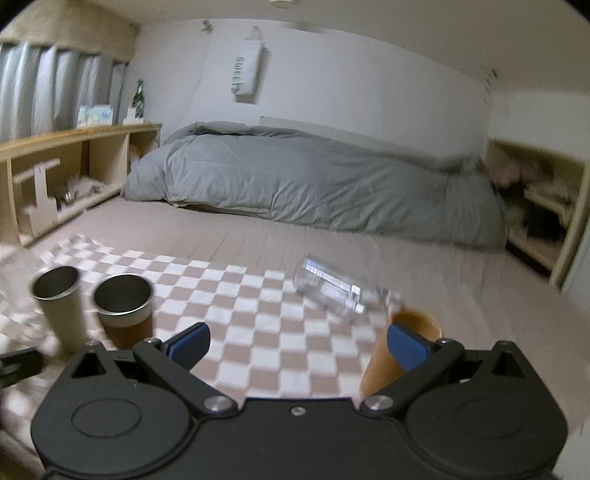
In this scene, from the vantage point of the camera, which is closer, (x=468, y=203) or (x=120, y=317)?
(x=120, y=317)

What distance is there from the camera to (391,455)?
0.040 meters

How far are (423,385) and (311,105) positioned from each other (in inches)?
57.54

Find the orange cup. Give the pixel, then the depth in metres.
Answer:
(375, 369), 0.297 metres

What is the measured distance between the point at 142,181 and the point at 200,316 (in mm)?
846

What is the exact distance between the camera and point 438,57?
3.514 feet

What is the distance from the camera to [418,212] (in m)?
1.140

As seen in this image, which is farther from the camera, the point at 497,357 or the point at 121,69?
the point at 121,69

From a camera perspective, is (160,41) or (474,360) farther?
(160,41)

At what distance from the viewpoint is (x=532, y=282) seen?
90.5 cm

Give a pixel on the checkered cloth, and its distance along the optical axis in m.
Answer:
[240, 314], 0.433 m

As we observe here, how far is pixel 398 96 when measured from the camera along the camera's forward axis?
1248 mm

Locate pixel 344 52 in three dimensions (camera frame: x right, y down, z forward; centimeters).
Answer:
(22.8, -107.3, 113.8)

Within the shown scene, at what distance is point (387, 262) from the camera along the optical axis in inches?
35.30

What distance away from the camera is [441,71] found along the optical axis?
116.2 centimetres

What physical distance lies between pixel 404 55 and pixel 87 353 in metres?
1.687

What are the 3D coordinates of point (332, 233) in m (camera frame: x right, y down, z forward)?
(0.120, -0.089, 1.059)

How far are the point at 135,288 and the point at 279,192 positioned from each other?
32.90 inches

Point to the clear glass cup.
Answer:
(329, 290)

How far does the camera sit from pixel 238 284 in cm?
50.4
